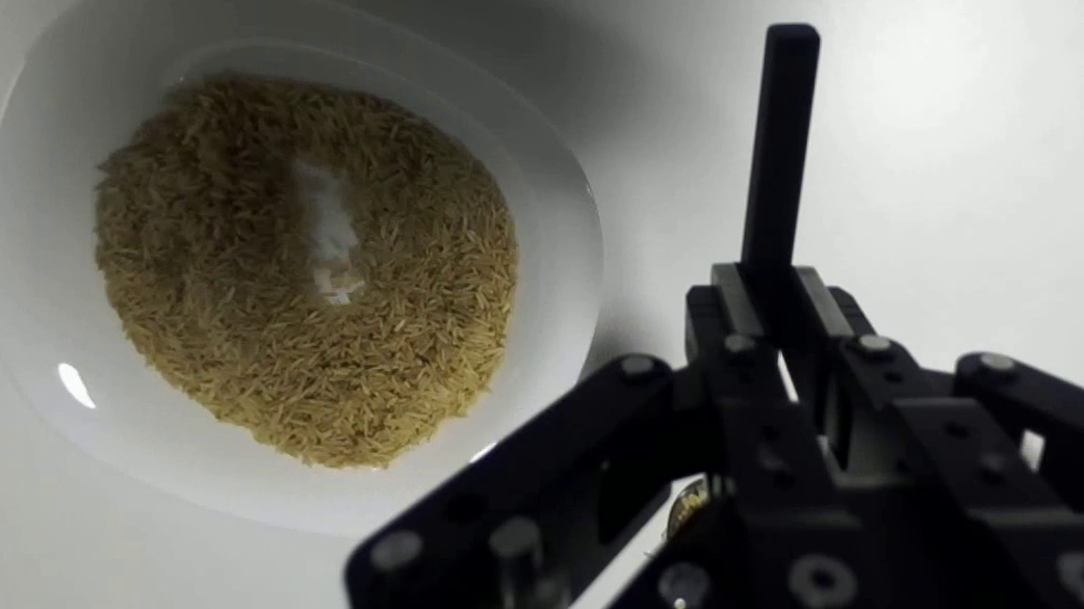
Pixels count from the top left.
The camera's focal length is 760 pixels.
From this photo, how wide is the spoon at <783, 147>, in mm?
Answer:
Approximately 11 mm.
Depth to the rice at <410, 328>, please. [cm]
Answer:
30.9 cm from the camera.
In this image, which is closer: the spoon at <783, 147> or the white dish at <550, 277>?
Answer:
It's the spoon.
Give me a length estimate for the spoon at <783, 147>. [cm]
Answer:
Looks like 5.4 cm.
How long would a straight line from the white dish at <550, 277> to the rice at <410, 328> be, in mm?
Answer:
Roughly 63 mm.
